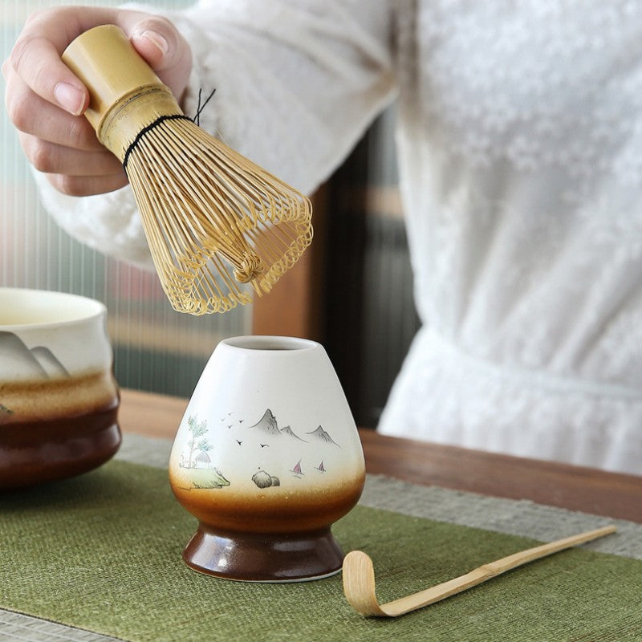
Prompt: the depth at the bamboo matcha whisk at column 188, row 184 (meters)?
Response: around 0.547 m

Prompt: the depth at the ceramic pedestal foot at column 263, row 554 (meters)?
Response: around 0.545 m

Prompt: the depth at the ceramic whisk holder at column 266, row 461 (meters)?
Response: around 0.535 m

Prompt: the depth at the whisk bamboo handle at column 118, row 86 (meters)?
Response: around 0.556 m

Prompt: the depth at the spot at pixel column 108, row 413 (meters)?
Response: around 0.643 m

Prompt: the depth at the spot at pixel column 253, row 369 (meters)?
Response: around 0.541 m

